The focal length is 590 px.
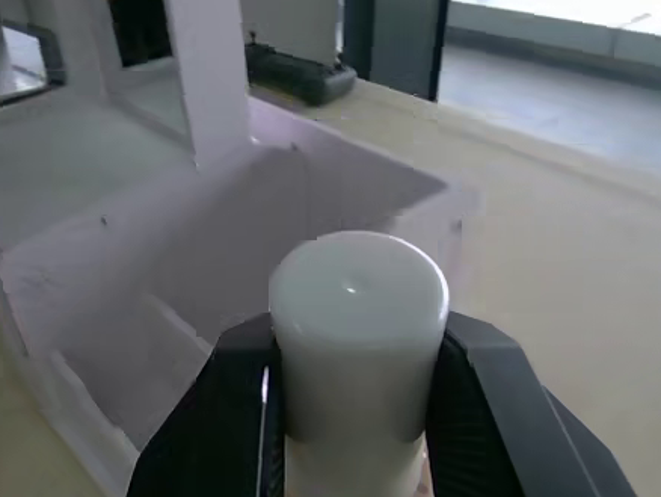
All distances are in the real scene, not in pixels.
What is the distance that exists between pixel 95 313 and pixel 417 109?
1.808 feet

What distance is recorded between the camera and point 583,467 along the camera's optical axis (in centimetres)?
6.1

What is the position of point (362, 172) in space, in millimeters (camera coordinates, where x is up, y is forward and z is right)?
(40, 319, 17)

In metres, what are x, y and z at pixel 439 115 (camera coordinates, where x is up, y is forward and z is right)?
(0.159, 0.731, 0.130)

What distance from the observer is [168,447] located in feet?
0.211

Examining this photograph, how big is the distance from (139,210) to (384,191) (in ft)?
0.405

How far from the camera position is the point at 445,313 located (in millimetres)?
82

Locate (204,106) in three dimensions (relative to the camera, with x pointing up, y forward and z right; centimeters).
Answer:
(6.9, 29.0, -6.2)

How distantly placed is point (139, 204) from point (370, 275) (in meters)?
0.222

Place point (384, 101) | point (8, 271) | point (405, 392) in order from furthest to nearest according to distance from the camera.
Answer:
point (384, 101) → point (8, 271) → point (405, 392)

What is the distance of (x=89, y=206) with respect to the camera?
275 mm

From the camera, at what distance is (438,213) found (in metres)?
0.271

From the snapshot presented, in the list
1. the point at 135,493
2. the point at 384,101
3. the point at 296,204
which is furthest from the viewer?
the point at 384,101

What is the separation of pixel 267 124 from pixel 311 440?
28.6cm

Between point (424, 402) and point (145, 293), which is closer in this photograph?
point (424, 402)

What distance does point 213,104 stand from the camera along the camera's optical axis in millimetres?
294

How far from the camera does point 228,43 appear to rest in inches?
11.26

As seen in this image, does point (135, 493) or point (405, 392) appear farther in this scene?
point (405, 392)

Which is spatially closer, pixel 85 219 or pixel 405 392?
pixel 405 392

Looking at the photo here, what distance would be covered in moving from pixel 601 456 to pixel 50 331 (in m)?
0.261

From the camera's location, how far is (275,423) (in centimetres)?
6.9

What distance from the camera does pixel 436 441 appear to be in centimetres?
8.3
